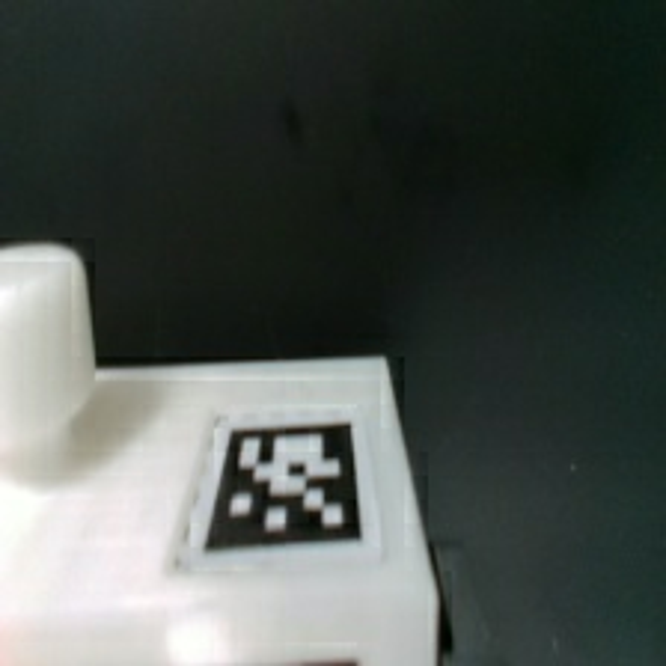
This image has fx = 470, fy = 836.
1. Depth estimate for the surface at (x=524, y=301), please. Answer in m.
0.120m.
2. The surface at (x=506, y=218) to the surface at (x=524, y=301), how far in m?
0.013m.
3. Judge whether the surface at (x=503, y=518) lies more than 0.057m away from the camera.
Yes.
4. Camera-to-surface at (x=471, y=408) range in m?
0.124m.
